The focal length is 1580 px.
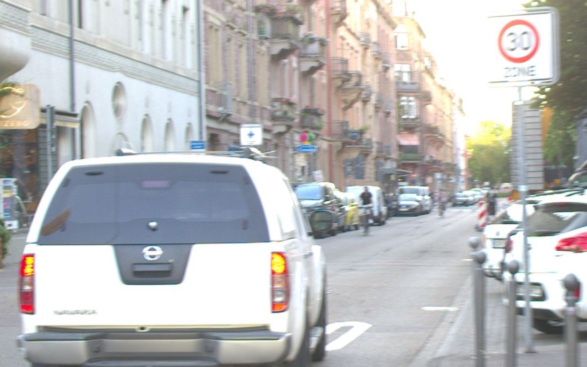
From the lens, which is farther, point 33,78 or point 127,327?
point 33,78

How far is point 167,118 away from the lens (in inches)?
1815

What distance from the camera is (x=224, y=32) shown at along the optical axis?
54870mm

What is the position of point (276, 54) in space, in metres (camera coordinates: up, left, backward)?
(5.33, 0.70, -65.70)

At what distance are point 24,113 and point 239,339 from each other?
2179 centimetres

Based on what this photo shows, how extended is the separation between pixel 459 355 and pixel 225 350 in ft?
18.2

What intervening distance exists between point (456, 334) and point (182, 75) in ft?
103

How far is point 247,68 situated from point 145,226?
49.8 meters

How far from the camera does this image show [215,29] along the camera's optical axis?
52845mm

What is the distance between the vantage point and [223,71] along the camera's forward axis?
5475 cm

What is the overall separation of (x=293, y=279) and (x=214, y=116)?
43.0m

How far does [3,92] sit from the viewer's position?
1210 inches

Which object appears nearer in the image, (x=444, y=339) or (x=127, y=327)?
(x=127, y=327)

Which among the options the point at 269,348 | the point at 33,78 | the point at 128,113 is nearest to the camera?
the point at 269,348

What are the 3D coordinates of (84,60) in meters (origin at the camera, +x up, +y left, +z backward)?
(2.90, 4.95, -37.67)

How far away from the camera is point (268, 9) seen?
6336 centimetres

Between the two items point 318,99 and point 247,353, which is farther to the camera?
point 318,99

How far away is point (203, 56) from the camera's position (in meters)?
51.8

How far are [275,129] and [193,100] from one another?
10.3m

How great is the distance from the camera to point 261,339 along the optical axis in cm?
972

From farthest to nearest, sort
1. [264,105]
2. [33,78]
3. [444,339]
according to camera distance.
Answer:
[264,105] > [33,78] > [444,339]

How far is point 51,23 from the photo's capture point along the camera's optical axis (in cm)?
3523

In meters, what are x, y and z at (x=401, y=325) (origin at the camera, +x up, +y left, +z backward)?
(-1.68, -1.27, -18.72)
